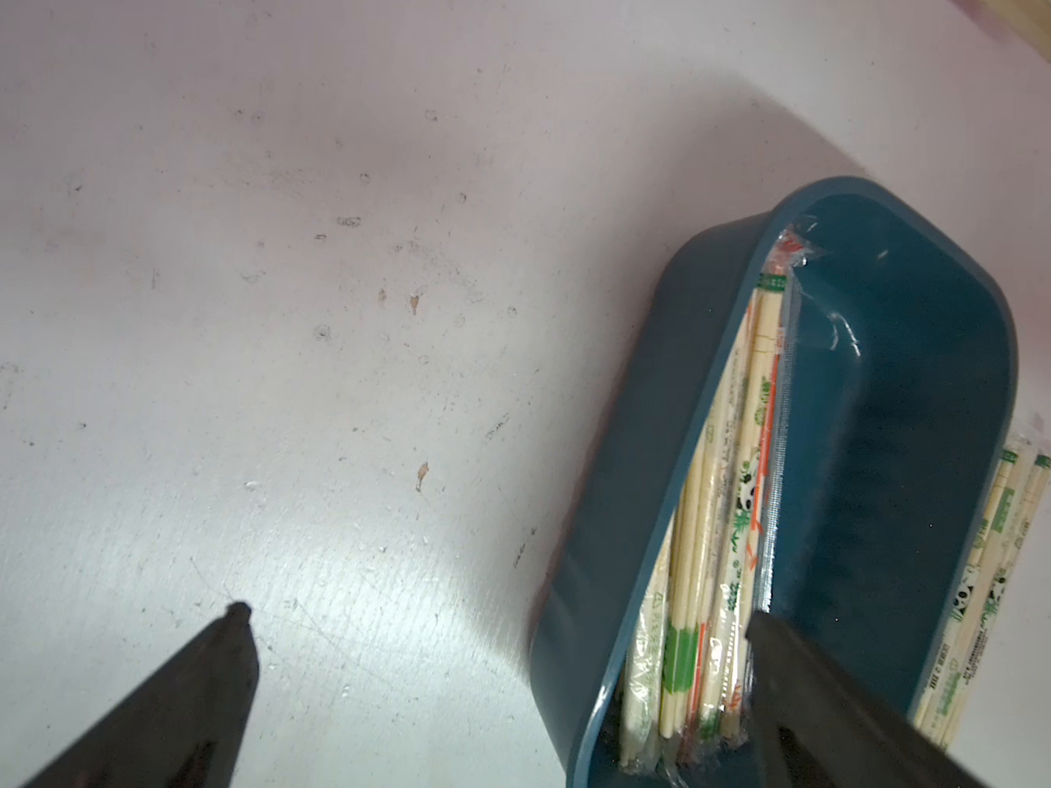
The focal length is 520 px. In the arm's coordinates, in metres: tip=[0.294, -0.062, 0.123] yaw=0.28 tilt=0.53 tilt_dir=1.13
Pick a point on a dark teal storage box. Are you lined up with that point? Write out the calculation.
Dark teal storage box: pixel (903, 375)
Going straight down, the gripper lands at: (389, 475)
Offset right in the picture ~ 0.251 m
Offset up in the picture ~ 0.028 m
Picture right, in the arm's axes = (cos(yaw), sin(yaw)) = (cos(0.28), sin(0.28)) = (0.961, 0.276)
Picture up, in the arm's axes = (-sin(yaw), cos(yaw)) = (-0.276, 0.961)
Move = offset right * picture right + offset up * picture up = 0.251 * (0.961, 0.276) + 0.028 * (-0.276, 0.961) = (0.233, 0.096) m
Goal = tip + move = (0.294, -0.062) + (0.233, 0.096) = (0.527, 0.034) m
Distance to move = sqrt(0.233**2 + 0.096**2) = 0.252 m
Lined up (within 0.02 m)? 0.252 >= 0.02, so no
